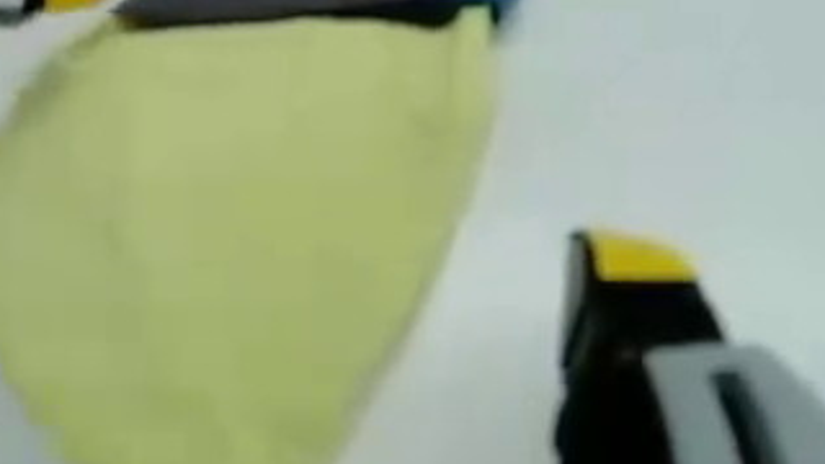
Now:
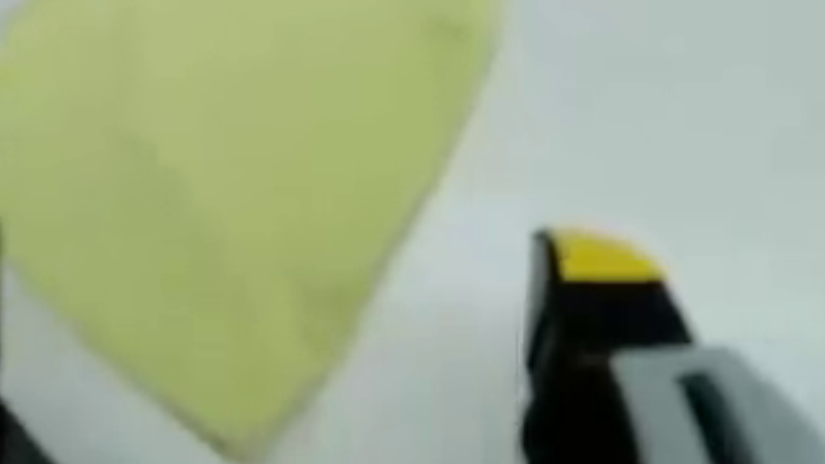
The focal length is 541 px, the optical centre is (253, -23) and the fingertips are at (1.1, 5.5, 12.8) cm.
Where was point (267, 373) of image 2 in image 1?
out of view
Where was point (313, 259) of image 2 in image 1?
[296, 383]
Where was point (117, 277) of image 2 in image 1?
[98, 399]
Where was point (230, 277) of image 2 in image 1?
[207, 403]
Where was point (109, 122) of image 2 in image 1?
[91, 240]
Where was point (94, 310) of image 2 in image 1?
[77, 430]
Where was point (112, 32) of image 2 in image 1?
[101, 139]
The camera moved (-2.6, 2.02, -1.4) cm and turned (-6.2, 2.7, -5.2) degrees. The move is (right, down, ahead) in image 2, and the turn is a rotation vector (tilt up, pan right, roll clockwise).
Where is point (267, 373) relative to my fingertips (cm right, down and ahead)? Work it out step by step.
Same point in image 1: out of view, so can't triangulate
Depth ≈ 12.9 cm
Right of the camera ≈ 0.4 cm
Down from the camera ≈ 11.8 cm
Offset = (right, down, depth) - fingertips = (0.4, 11.8, 12.9) - (1.1, 5.5, 12.8) = (-0.7, 6.3, 0.1) cm
Between the fingers? no
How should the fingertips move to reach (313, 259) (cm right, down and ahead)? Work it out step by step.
Same point in image 1: (296, 383)
Lens distortion: too large to triangulate
Depth ≈ 15.9 cm
Right of the camera ≈ 1.9 cm
Down from the camera ≈ 9.2 cm
Offset = (right, down, depth) - fingertips = (1.9, 9.2, 15.9) - (1.1, 5.5, 12.8) = (0.8, 3.7, 3.1) cm
Between the fingers? no
